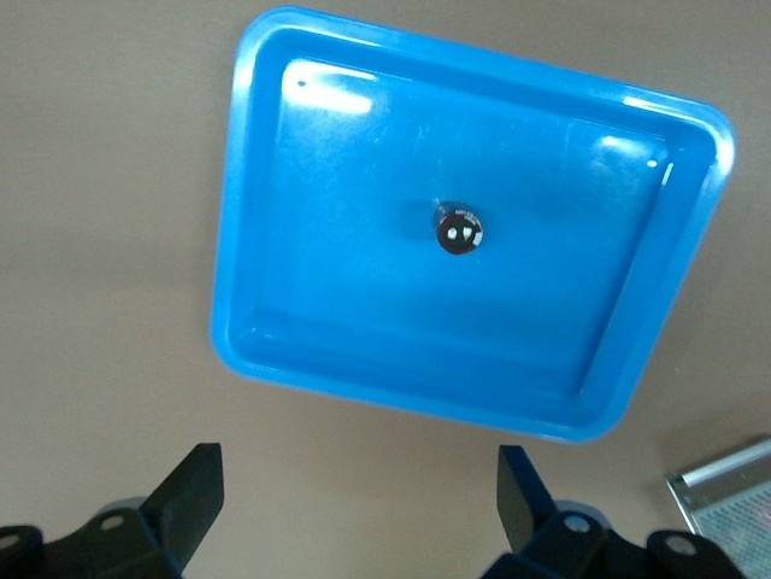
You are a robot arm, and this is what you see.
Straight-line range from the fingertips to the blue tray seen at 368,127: 10 in.
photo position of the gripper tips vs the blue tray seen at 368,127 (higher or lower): Lower.
